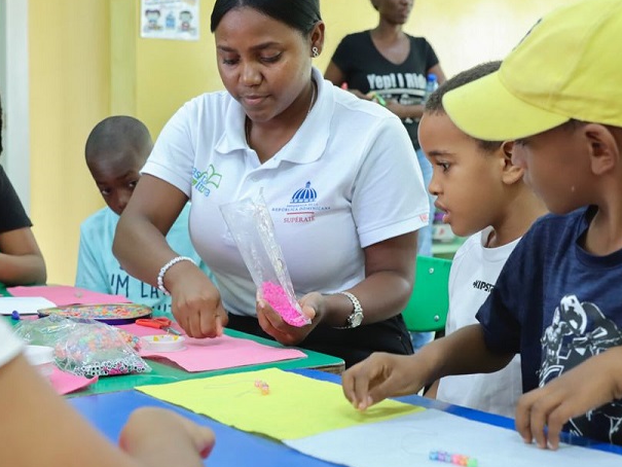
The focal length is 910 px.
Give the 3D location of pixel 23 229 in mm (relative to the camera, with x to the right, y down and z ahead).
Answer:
(-775, -10, 2397)

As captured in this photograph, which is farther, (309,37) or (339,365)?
(309,37)

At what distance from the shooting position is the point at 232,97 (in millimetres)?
1898

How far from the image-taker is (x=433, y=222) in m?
5.09

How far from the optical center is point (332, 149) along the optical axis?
181 centimetres

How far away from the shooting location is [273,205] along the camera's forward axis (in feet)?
5.85

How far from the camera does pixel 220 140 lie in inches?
74.6

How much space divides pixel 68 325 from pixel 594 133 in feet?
2.69

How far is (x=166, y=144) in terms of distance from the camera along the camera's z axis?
6.33 ft

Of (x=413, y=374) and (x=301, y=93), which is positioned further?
(x=301, y=93)

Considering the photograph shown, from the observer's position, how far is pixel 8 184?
7.92ft

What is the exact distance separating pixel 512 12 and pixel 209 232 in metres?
4.20

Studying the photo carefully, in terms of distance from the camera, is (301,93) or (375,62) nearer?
(301,93)

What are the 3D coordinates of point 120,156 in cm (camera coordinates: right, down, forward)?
(-52, -21, 243)

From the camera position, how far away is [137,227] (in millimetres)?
1851

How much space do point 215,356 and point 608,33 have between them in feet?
2.46

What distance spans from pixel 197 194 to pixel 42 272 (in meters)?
0.67

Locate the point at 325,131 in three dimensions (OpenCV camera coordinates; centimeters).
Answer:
(3, -21, 182)

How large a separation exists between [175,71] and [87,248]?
73.4 inches

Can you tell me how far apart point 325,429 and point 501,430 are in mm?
197

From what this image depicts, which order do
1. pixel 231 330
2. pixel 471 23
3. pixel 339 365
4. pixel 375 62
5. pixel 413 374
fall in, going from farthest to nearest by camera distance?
pixel 471 23 → pixel 375 62 → pixel 231 330 → pixel 339 365 → pixel 413 374

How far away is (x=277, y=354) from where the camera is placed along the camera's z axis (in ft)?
4.79

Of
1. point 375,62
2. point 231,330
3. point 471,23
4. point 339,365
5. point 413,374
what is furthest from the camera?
point 471,23
